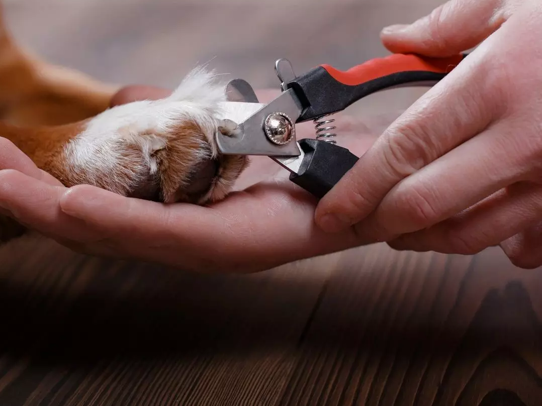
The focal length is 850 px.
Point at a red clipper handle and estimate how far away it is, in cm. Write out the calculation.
Location: (365, 81)
Opposite edges: (298, 96), (464, 56)
Size in pixels = sqrt((464 - 298)^2 + (96 - 56)^2) = 171 px
True size: about 8.0 cm
Distance from the camera = focal length * true size / size in pixels = 850 * 8.0 / 171 = 39.8 cm
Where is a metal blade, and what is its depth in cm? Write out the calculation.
Location: (255, 127)
Opposite edges: (217, 143), (301, 110)
Size in pixels = sqrt((301 - 217)^2 + (143 - 110)^2) = 90 px
True size: about 3.9 cm
Distance from the camera = focal length * true size / size in pixels = 850 * 3.9 / 90 = 36.8 cm
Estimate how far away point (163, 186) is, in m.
0.367
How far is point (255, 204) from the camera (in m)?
0.393
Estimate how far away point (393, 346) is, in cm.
39.3
